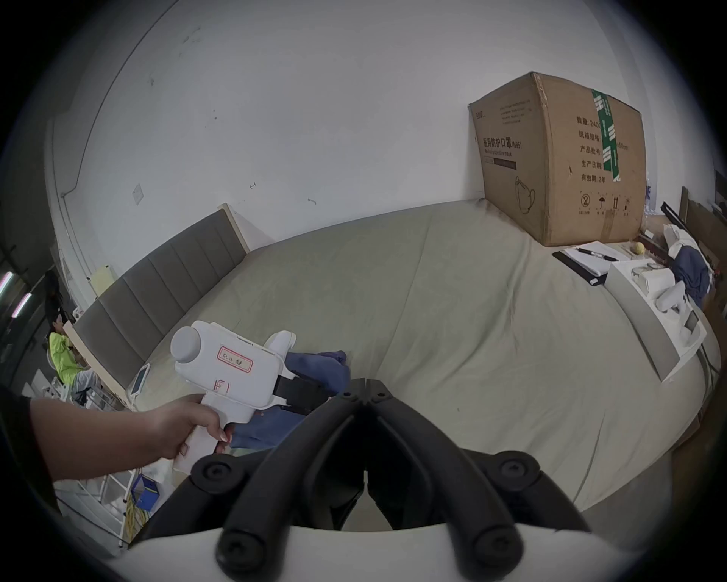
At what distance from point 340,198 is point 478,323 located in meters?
0.981

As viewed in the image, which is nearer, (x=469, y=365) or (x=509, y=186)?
(x=469, y=365)

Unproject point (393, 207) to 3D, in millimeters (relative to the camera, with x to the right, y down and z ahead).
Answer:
(159, -443, 1078)

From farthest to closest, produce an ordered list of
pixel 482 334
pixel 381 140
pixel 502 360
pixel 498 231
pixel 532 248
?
pixel 381 140, pixel 498 231, pixel 532 248, pixel 482 334, pixel 502 360

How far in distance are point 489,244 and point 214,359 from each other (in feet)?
2.195

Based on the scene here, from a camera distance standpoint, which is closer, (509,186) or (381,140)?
(509,186)

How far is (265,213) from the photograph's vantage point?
3.899 feet

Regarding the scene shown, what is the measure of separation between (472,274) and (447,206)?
0.599 m

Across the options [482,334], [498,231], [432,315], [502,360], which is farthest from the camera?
[498,231]

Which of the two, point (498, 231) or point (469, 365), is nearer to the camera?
point (469, 365)

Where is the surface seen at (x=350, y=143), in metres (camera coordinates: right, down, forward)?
(-0.063, -0.733, 0.904)

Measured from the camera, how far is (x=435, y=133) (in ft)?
2.669

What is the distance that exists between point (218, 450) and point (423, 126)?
124.1 cm

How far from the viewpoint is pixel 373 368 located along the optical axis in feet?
1.106

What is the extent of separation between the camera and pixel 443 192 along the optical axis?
3.231 feet

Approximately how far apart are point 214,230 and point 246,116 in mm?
698

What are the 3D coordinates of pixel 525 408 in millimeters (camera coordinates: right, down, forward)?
(215, 155, 204)

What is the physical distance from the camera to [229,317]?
0.630 metres

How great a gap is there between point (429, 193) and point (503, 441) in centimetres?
107.9

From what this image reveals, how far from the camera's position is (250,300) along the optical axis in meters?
0.683

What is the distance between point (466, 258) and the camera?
0.521 meters

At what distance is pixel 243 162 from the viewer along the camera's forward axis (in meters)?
0.998

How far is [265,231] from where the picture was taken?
1.263 meters
